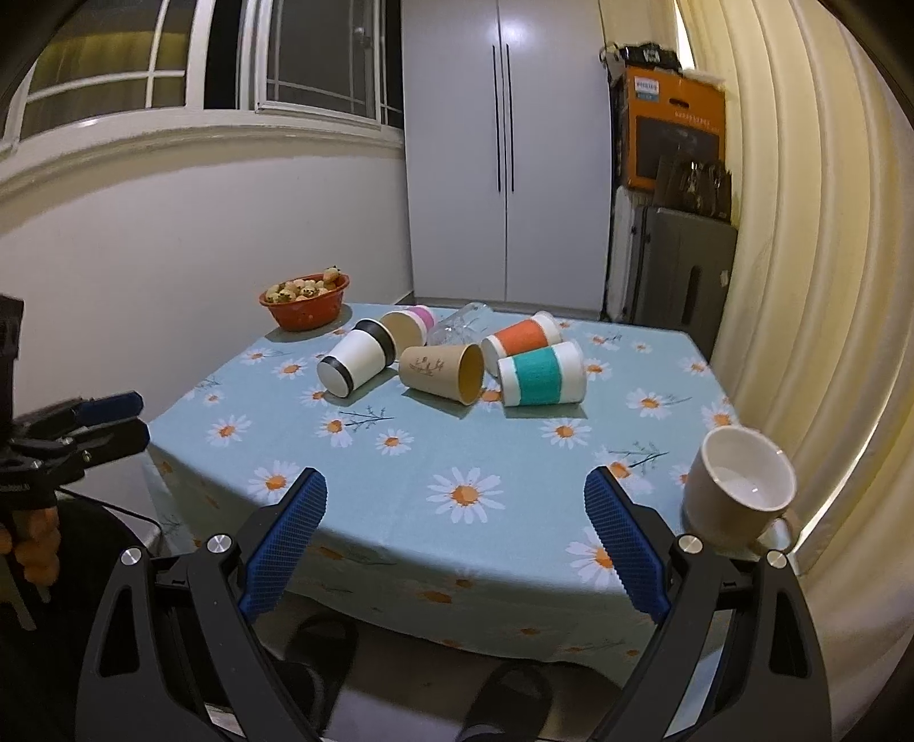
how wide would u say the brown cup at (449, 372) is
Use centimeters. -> 5.8 cm.
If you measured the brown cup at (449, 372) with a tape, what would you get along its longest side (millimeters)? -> 101 mm.
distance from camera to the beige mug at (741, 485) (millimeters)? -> 221 mm.
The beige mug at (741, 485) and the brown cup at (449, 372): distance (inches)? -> 12.6 in.
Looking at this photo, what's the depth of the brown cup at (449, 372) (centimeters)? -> 38.1 cm.
